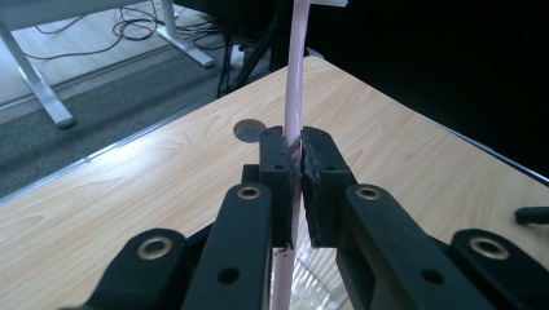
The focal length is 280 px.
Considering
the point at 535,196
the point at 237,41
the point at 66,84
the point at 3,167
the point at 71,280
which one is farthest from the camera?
the point at 237,41

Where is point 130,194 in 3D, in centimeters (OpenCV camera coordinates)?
(-16.5, 4.5, 31.9)

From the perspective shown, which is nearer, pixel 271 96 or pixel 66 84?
pixel 271 96

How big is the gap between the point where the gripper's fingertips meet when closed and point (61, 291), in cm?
27.2

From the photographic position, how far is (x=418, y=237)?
61 mm

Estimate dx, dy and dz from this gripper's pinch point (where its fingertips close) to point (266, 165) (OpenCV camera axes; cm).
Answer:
(-1.3, 0.1, -2.3)

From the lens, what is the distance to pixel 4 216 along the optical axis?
0.287 metres

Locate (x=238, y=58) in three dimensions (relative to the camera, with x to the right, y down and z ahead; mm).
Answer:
(-204, -552, 1603)

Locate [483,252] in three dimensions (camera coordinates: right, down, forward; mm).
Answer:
(45, 21, 60)

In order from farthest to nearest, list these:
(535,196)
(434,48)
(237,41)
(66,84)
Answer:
1. (237,41)
2. (66,84)
3. (434,48)
4. (535,196)

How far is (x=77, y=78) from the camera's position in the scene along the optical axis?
133.7 centimetres

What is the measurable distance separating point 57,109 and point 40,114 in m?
0.085

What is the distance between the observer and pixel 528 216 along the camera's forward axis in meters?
0.340

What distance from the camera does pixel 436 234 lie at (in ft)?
1.079

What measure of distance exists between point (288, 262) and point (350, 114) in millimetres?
378

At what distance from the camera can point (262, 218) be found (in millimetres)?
68

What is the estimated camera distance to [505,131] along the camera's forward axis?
60.3cm

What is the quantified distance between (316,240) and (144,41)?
1.825m

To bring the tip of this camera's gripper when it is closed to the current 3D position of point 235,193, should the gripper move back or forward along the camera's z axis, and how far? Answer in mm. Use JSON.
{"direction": "back", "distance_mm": 34}

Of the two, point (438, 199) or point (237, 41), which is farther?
point (237, 41)

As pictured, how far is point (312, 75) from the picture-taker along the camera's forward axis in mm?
516

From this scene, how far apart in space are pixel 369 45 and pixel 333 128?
0.453m

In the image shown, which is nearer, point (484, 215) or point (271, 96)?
point (484, 215)

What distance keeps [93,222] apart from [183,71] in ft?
4.314

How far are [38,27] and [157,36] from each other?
2.085ft

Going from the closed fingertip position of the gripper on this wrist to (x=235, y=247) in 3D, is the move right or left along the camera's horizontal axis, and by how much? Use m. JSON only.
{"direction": "left", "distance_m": 0.018}

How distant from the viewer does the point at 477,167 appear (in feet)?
1.341
